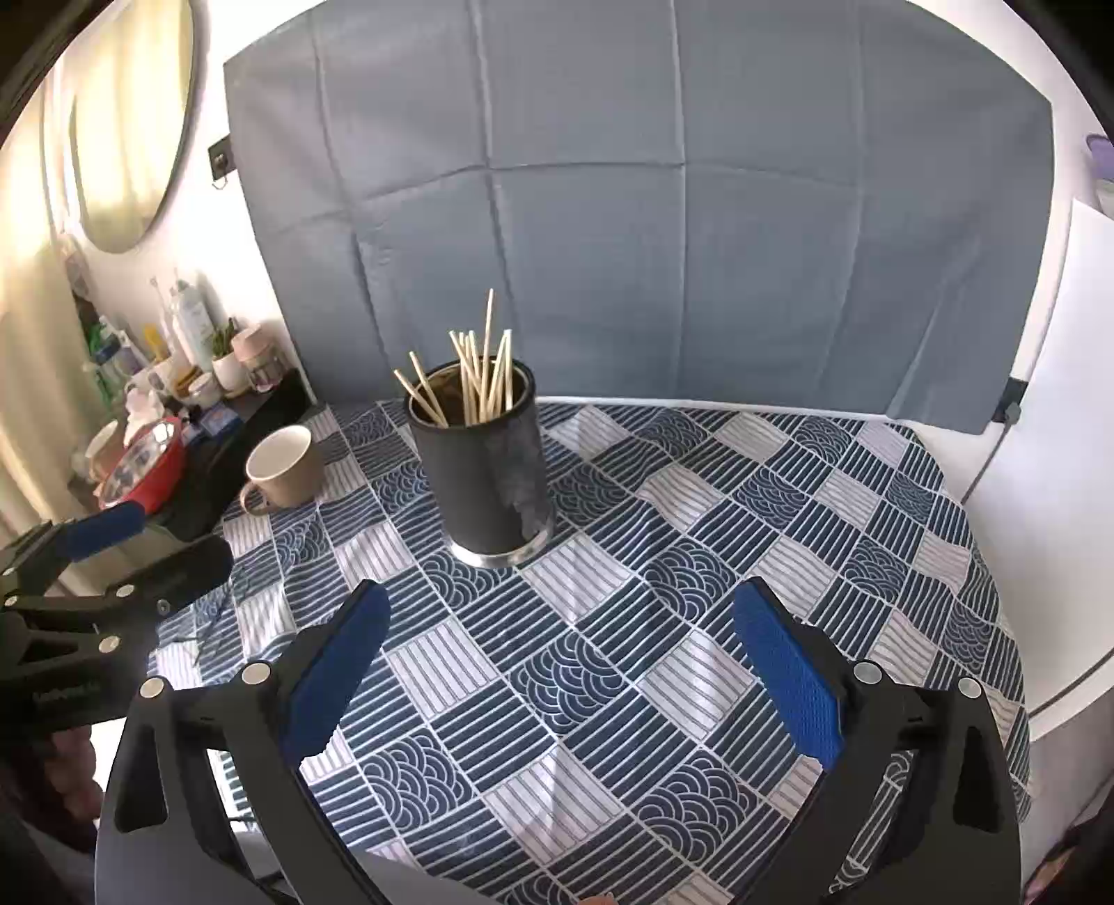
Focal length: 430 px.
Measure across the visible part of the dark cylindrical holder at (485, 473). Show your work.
True size: about 10.0 cm
Opposite edges: (425, 471), (543, 456)
Size in pixels = sqrt((543 - 425)^2 + (471 - 456)^2) = 119 px
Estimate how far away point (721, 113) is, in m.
0.301
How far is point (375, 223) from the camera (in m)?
0.440
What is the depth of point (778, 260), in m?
0.399
